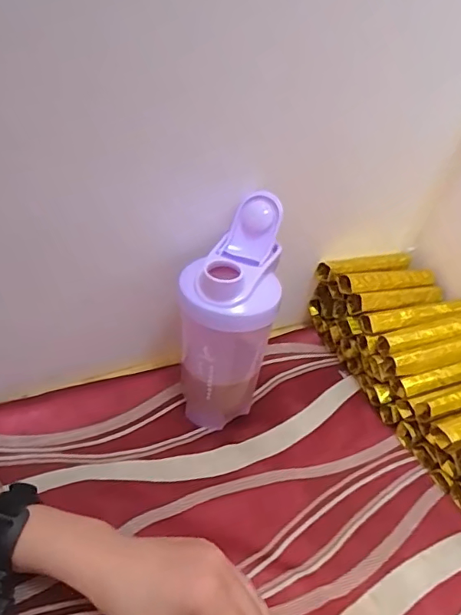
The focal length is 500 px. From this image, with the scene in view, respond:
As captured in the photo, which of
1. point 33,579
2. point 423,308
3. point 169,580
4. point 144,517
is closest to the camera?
point 169,580

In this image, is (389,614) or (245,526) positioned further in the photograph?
(245,526)

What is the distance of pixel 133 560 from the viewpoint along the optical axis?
0.318m

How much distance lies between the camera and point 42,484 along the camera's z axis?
42.0cm

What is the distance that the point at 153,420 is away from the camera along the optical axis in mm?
488

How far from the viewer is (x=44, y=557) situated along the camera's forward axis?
32.0 centimetres

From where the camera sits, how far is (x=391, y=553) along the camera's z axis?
407 millimetres

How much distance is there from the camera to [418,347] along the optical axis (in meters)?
0.508

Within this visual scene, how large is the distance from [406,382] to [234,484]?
0.639 feet

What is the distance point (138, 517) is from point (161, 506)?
0.021m

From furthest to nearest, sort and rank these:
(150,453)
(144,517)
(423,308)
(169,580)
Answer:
1. (423,308)
2. (150,453)
3. (144,517)
4. (169,580)

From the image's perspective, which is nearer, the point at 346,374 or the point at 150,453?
the point at 150,453

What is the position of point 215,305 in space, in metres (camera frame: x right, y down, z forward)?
(-0.012, -0.002, 0.397)

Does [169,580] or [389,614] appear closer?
[169,580]

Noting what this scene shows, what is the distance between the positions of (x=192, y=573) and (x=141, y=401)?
0.700 feet

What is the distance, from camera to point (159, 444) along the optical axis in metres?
0.463

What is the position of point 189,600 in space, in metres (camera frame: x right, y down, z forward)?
(-0.024, 0.174, 0.299)

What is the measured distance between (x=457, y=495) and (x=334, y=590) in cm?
15.2

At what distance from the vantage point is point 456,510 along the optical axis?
0.448m

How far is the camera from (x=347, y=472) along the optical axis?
0.466 m

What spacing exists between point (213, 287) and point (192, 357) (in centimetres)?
7.3

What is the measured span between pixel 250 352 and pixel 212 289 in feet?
0.221

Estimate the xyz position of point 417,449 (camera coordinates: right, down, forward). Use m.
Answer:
(0.183, 0.139, 0.492)
